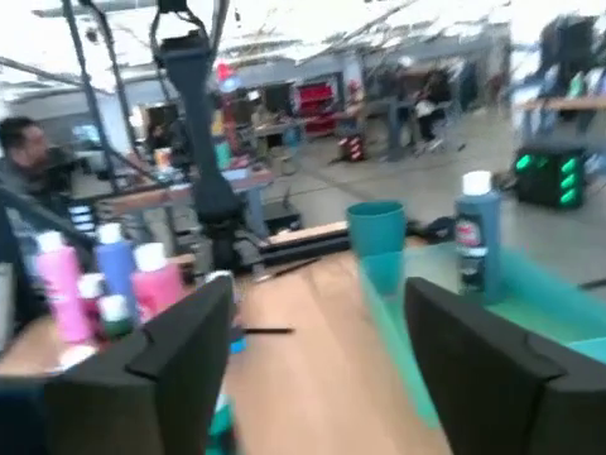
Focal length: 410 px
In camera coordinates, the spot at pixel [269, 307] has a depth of 0.6 m.
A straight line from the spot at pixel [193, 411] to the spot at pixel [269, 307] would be 0.5 m long.
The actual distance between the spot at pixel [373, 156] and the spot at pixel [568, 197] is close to 2.9 m.
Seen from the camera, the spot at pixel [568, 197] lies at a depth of 3.3 m.
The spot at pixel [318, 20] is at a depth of 5.2 m.
